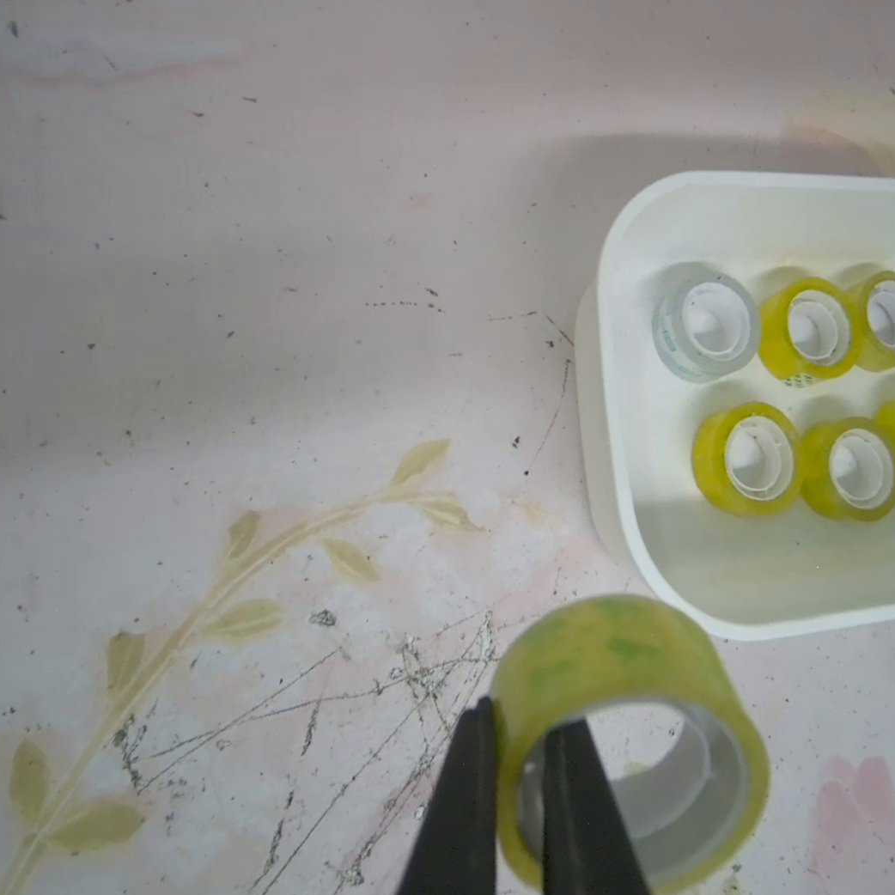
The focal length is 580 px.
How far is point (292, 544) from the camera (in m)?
0.233
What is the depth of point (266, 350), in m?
0.242
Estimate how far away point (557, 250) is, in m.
0.278
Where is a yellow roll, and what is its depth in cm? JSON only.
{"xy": [747, 438], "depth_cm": 28.4}
